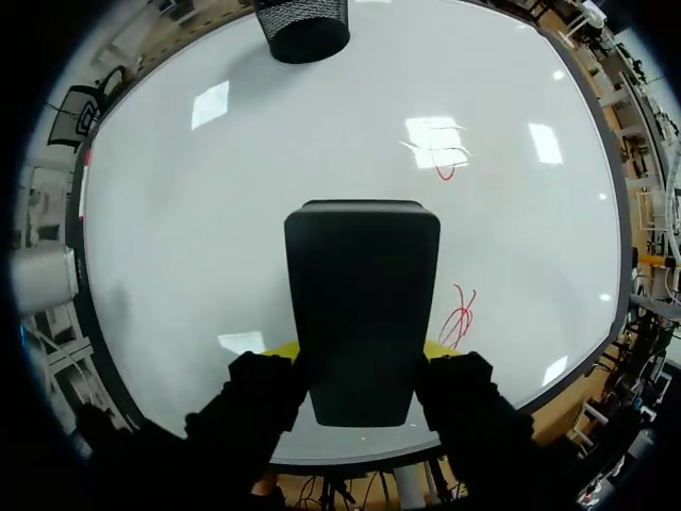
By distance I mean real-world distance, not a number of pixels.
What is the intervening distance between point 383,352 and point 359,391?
2.6cm

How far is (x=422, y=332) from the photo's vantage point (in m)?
0.08

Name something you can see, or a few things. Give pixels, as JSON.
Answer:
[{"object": "black mesh cup", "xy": [303, 27]}]

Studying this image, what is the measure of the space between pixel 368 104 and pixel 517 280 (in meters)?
0.20

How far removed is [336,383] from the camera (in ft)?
0.29

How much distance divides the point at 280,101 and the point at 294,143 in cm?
4.7

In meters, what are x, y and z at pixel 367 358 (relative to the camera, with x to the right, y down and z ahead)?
(0.005, 0.041, 0.083)

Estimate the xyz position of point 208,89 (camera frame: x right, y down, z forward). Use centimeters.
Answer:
(-15.5, -17.4, 14.6)

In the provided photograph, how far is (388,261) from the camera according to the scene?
7.1 centimetres

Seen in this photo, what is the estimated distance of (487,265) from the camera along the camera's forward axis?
16.6 centimetres

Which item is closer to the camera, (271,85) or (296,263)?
(296,263)

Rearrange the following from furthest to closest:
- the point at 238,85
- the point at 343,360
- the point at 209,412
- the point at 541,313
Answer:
the point at 541,313 > the point at 238,85 > the point at 343,360 > the point at 209,412

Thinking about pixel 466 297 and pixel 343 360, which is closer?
pixel 343 360

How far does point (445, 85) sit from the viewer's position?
15.2cm

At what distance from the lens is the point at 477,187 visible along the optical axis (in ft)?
0.53

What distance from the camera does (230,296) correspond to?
165mm

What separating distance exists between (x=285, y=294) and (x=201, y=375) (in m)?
0.15

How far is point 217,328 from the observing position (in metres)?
0.17
